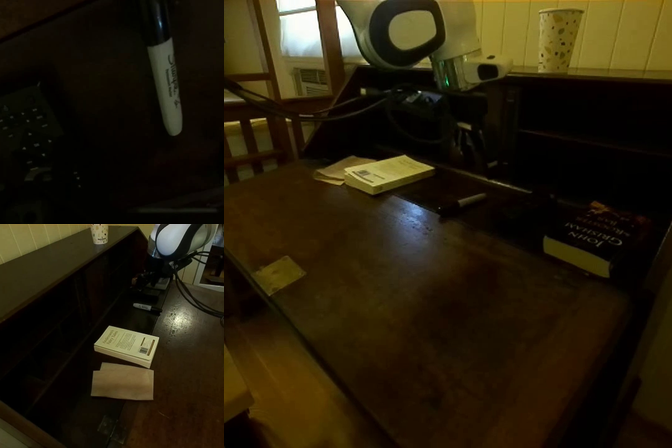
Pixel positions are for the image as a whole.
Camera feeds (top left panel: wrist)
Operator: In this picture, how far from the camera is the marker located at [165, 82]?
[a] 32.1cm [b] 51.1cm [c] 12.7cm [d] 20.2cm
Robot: d
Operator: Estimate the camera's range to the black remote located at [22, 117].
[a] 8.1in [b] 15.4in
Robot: a
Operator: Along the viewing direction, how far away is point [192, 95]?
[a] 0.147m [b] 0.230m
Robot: b
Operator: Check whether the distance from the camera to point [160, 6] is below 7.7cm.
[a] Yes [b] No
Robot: b
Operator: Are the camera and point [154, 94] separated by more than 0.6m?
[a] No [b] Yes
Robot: a
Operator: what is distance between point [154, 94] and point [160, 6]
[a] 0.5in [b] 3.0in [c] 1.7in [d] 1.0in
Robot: b
